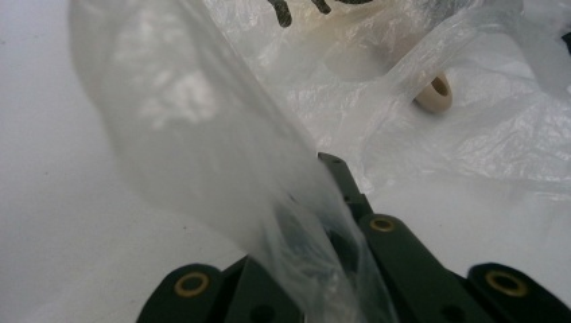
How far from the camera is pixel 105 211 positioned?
0.353 ft

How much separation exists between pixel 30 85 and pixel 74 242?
8.6cm

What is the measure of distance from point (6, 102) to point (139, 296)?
0.109m

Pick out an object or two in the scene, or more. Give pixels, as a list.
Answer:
- small cream ring [435,92]

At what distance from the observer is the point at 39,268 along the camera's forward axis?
0.095 metres

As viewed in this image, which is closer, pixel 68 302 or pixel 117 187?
pixel 68 302

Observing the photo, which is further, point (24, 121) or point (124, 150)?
point (24, 121)

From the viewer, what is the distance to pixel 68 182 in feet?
0.368

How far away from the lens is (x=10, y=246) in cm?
9.8

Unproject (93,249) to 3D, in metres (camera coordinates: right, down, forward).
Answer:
(-0.066, 0.030, 0.100)

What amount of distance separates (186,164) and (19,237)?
0.064 metres

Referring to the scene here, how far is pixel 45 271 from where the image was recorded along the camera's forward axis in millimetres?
95

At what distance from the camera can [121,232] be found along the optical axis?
104 mm

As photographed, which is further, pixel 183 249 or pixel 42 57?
pixel 42 57

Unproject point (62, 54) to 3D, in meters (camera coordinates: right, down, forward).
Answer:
(-0.112, -0.054, 0.145)

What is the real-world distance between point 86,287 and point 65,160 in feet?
0.175

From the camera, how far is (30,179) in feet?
0.365

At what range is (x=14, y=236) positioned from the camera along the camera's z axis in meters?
0.100
